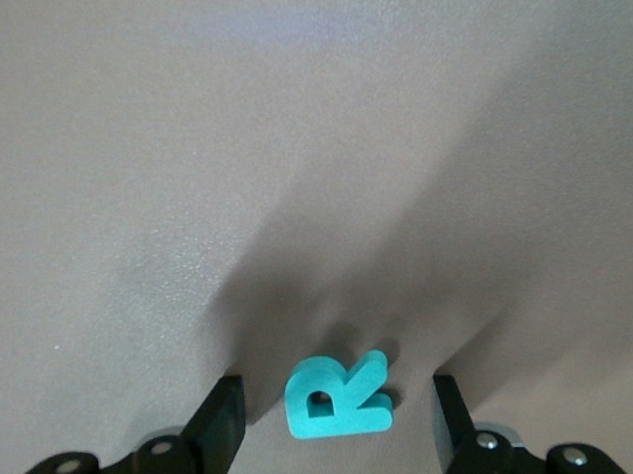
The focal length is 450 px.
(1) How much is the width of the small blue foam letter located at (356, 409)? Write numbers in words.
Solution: Three centimetres
